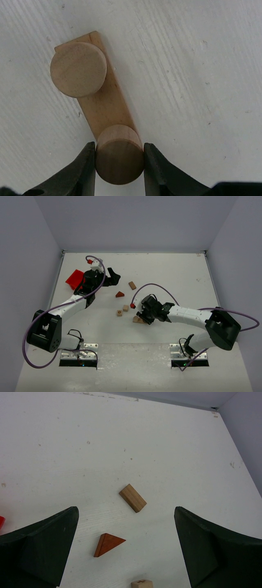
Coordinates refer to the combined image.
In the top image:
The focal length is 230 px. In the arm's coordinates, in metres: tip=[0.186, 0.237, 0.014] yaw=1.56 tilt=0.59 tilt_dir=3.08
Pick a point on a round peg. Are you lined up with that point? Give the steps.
Round peg: at (119, 160)
Going straight down, the gripper lands at: (122, 142)
Gap right in the image ~ -0.002 m
Gap up in the image ~ -0.003 m
Image right, in the arm's axes = (cos(yaw), sin(yaw)) = (cos(1.56), sin(1.56)) = (0.011, 1.000)
Image up, in the arm's axes = (-sin(yaw), cos(yaw)) = (-1.000, 0.011)
Move = gap right * image right + gap up * image up = -0.002 * (0.011, 1.000) + (-0.003) * (-1.000, 0.011) = (0.003, -0.002) m
Target = tip + move = (0.186, 0.237) + (0.003, -0.002) = (0.189, 0.235) m
Length of the move = sqrt(0.003**2 + (-0.002)**2) = 0.004 m
Lined up (within 0.02 m)? 0.004 < 0.02, so yes
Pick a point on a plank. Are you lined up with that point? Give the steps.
Plank: at (108, 107)
Going straight down, the gripper lands at: (122, 142)
Gap right in the image ~ -0.009 m
Gap up in the image ~ 0.019 m
Image right, in the arm's axes = (cos(yaw), sin(yaw)) = (cos(1.56), sin(1.56)) = (0.011, 1.000)
Image up, in the arm's axes = (-sin(yaw), cos(yaw)) = (-1.000, 0.011)
Move = gap right * image right + gap up * image up = -0.009 * (0.011, 1.000) + 0.019 * (-1.000, 0.011) = (-0.019, -0.009) m
Target = tip + move = (0.186, 0.237) + (-0.019, -0.009) = (0.167, 0.228) m
Length of the move = sqrt((-0.019)**2 + (-0.009)**2) = 0.021 m
Lined up (within 0.02 m)? 0.021 >= 0.02, so no
